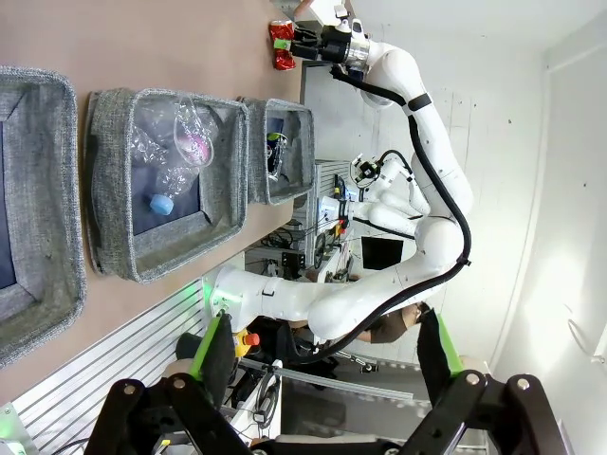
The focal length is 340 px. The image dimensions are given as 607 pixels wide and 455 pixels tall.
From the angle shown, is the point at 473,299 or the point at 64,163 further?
the point at 473,299

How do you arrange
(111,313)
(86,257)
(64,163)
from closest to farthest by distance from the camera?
1. (64,163)
2. (86,257)
3. (111,313)

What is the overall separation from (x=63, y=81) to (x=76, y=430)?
23.64 inches

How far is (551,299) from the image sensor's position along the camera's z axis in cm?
238.6

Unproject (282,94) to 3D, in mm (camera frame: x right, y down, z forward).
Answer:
(-65, -369, 869)

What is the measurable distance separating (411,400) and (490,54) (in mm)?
3783

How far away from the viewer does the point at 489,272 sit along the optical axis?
327.6cm

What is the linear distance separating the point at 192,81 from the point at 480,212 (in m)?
3.357

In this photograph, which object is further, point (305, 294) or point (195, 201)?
point (305, 294)

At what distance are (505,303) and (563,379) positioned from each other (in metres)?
1.439

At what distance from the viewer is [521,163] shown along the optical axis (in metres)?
2.991

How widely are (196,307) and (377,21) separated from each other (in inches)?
137.73

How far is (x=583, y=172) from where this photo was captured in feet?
6.860

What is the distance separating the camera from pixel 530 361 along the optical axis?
2501 mm

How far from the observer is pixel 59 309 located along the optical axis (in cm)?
26.9

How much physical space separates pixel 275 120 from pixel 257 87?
0.390 ft

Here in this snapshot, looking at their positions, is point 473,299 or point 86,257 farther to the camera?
point 473,299

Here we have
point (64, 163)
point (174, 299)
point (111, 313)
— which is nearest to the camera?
point (64, 163)

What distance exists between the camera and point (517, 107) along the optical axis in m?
2.910

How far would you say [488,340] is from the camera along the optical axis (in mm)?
3382

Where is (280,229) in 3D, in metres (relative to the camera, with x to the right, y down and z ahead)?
(-0.168, -0.017, 2.200)

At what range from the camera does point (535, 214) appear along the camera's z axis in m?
2.984

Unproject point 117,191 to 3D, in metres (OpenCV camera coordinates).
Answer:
(-0.200, -0.044, 0.324)
